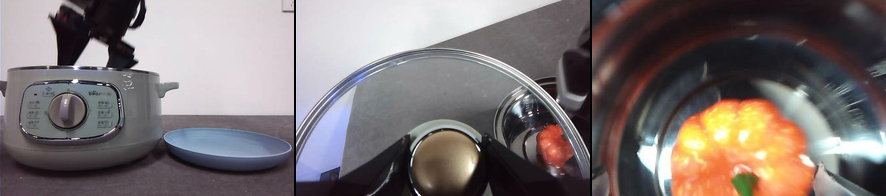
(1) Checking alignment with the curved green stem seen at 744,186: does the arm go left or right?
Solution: right
